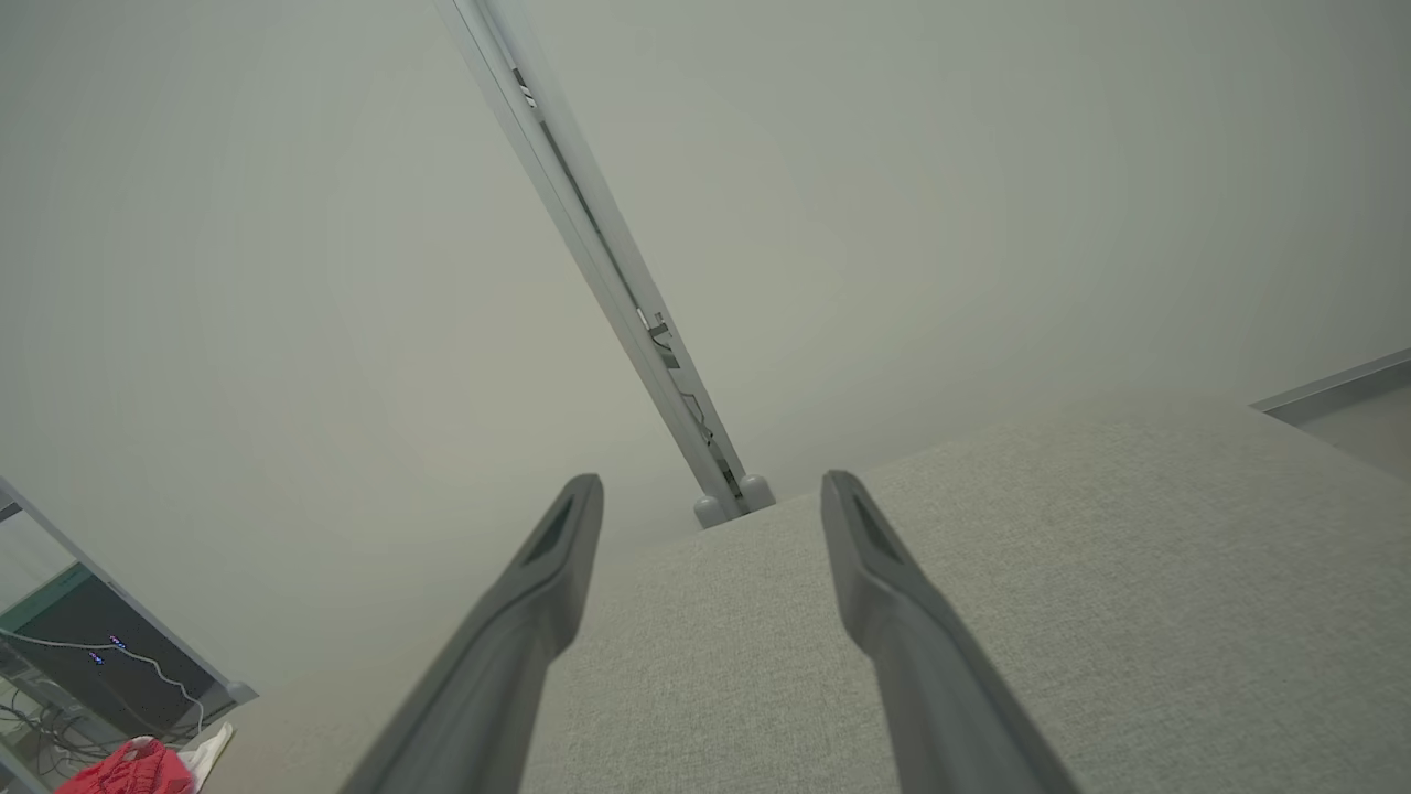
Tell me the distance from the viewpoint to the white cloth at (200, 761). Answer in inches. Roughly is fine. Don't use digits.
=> Twenty inches.
